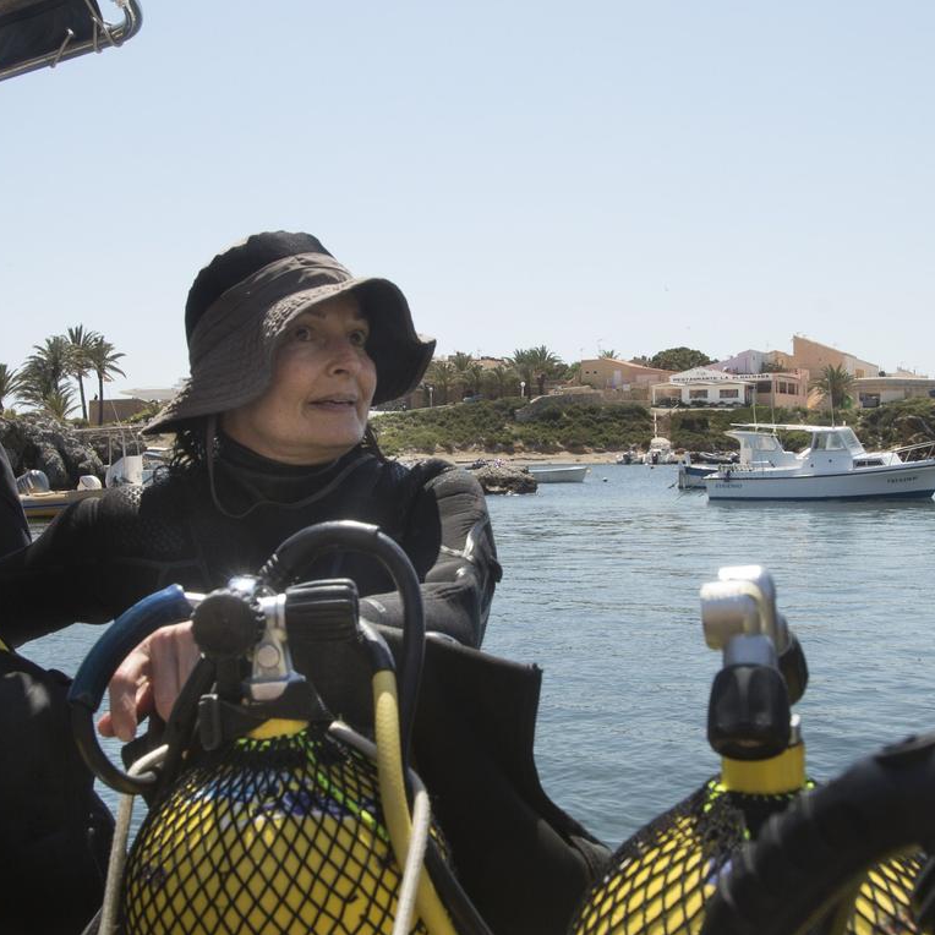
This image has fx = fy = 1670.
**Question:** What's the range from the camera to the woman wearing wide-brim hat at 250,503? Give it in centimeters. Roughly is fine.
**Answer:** 231

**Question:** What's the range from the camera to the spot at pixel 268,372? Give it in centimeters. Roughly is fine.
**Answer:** 220

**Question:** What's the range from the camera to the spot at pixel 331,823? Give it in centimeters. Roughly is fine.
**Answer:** 148

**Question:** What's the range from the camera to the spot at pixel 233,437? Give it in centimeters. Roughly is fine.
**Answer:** 233

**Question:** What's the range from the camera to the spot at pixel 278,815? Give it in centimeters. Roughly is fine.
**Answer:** 148

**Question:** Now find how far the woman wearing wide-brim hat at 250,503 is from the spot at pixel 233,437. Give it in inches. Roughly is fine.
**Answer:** 4

